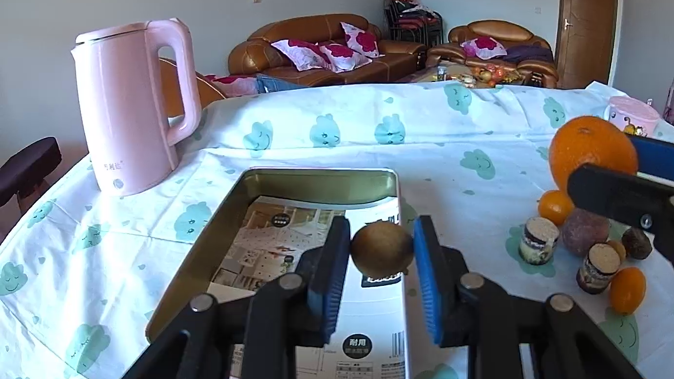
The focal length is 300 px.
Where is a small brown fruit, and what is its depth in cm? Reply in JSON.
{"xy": [383, 250], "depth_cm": 11.4}
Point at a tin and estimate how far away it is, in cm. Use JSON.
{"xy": [312, 179], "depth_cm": 28.2}
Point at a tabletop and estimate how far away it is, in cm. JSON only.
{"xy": [439, 157], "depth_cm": 38.6}
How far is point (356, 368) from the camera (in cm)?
14.7
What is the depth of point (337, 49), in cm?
252.9
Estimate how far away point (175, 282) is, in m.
0.148
